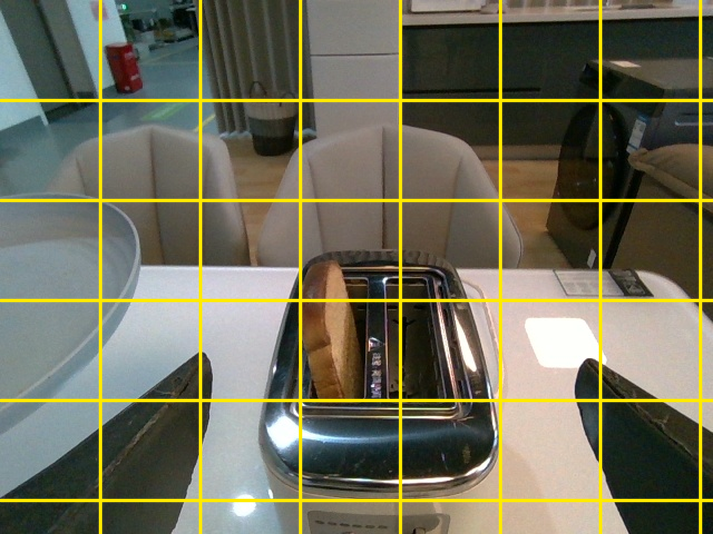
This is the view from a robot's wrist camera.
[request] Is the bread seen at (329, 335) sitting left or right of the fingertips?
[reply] left
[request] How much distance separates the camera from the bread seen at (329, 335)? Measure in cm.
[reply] 29.4cm
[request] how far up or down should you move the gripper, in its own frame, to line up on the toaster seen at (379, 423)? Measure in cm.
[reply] down by 14.4cm
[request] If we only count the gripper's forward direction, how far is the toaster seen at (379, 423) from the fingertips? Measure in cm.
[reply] 11.0cm
